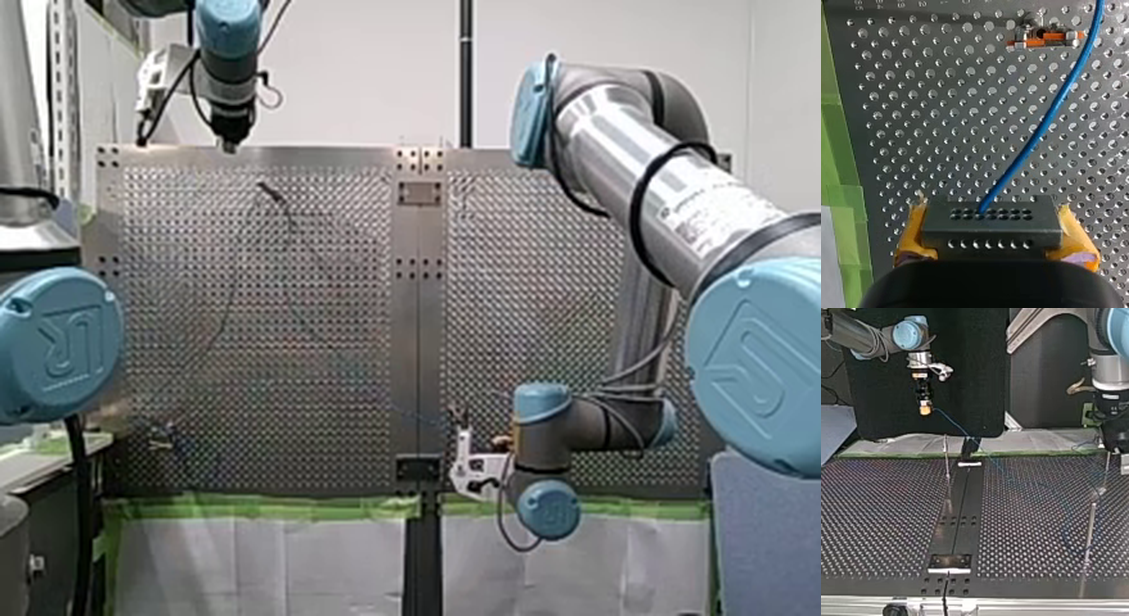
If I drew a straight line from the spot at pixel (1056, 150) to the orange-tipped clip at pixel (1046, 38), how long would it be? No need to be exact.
8 inches
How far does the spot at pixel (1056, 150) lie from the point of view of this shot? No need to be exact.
16 inches
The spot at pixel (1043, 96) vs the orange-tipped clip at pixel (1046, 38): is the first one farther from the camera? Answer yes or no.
yes
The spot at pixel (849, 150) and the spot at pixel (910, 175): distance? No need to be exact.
3 inches
